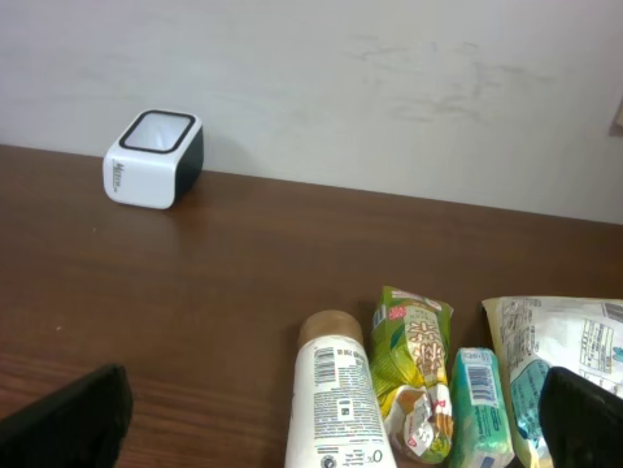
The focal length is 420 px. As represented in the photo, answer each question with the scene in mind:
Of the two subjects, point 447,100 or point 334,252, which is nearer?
point 334,252

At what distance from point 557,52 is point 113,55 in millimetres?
584

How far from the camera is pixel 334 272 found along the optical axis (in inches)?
17.32

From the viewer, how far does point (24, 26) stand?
587 millimetres

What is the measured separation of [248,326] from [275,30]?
38.5 centimetres

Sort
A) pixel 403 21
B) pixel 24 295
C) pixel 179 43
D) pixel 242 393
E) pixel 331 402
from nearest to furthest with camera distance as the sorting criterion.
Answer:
pixel 331 402, pixel 242 393, pixel 24 295, pixel 403 21, pixel 179 43

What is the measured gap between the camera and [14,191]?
1.766 ft

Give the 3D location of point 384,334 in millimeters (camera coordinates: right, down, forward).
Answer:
(53, 72, 299)

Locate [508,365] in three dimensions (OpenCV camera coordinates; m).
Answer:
(0.134, 0.090, 0.279)

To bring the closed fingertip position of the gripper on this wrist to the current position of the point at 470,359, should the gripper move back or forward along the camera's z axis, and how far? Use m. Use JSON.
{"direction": "forward", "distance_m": 0.167}

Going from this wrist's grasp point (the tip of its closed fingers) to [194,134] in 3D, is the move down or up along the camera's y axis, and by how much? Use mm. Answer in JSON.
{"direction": "up", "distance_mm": 161}

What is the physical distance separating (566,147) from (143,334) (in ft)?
1.870

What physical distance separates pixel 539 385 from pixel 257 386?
7.38 inches

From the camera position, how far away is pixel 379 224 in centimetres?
54.1

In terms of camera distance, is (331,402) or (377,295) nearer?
(331,402)

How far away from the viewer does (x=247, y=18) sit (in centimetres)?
54.0

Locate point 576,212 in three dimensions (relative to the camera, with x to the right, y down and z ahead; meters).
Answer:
(0.397, -0.032, 0.604)

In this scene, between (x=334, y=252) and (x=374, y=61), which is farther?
(x=374, y=61)

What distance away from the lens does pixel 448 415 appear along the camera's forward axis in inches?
9.37

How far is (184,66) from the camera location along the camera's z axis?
1.909 ft

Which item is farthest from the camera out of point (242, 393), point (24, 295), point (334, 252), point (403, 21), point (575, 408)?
point (403, 21)

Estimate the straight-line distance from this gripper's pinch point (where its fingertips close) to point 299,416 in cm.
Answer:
16.0

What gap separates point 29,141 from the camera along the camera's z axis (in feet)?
2.201

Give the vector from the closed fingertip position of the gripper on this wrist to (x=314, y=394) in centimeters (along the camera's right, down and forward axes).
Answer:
(-0.3, 5.9, 15.1)

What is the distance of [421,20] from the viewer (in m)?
0.511

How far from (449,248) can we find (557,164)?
0.226 metres

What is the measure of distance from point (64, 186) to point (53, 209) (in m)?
0.066
